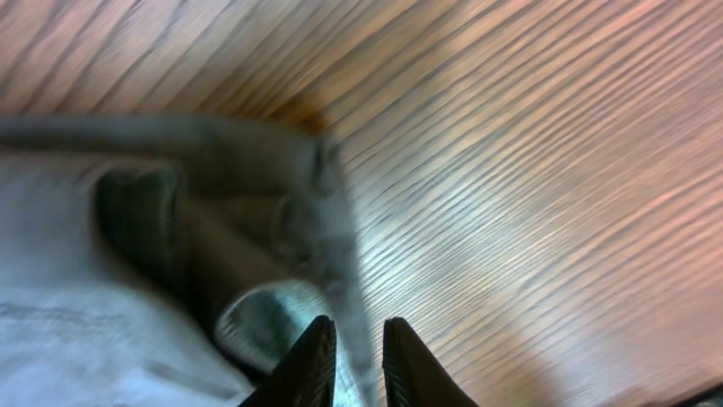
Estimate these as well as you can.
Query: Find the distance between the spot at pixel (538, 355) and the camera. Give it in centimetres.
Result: About 24.5 centimetres
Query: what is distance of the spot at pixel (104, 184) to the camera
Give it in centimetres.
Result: About 14.5 centimetres
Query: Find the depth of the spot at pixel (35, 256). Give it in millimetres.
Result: About 145 millimetres
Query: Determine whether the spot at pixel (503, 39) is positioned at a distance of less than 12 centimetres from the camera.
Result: No
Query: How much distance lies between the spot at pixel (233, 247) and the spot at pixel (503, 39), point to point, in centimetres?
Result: About 14.0 centimetres
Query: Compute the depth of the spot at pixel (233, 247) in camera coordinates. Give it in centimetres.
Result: About 15.0 centimetres
